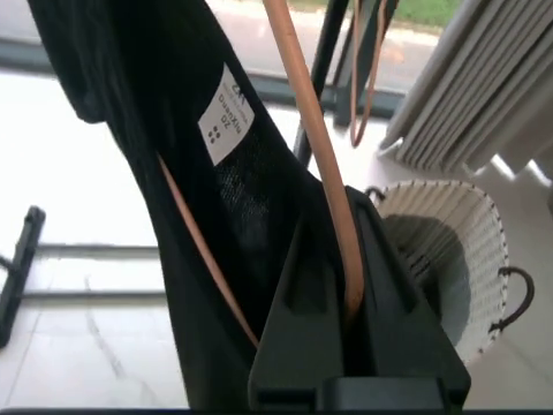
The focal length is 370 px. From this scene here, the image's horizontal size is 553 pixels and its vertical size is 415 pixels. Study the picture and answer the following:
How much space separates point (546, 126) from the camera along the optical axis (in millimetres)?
1237

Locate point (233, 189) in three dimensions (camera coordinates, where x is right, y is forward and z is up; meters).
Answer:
(-0.025, 0.223, 0.011)

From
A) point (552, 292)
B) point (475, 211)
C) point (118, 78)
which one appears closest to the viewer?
point (118, 78)

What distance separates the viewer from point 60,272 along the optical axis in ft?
3.406

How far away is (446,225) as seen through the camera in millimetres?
1017

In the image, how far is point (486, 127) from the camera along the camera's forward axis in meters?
1.220

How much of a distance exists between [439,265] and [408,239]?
13.1cm

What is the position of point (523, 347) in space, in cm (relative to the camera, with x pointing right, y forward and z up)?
(90.9, 129.6, -51.6)

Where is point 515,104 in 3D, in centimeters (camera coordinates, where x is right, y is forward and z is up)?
(76.4, 113.2, 33.0)

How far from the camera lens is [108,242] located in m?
1.070

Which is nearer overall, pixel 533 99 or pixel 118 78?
pixel 118 78

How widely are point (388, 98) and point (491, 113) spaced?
445 millimetres

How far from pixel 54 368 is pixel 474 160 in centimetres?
151.3

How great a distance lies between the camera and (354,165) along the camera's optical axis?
1.384 m

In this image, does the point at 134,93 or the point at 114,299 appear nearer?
the point at 134,93

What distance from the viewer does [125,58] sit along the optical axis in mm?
240

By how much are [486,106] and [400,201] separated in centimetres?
53.0

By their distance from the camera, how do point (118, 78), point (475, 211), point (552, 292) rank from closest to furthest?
point (118, 78) < point (475, 211) < point (552, 292)

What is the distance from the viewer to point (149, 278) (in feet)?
3.600

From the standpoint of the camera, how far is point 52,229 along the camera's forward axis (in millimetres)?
1039

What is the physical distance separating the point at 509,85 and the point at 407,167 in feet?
1.502

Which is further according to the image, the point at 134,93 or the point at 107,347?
the point at 107,347

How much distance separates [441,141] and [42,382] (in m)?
1.405
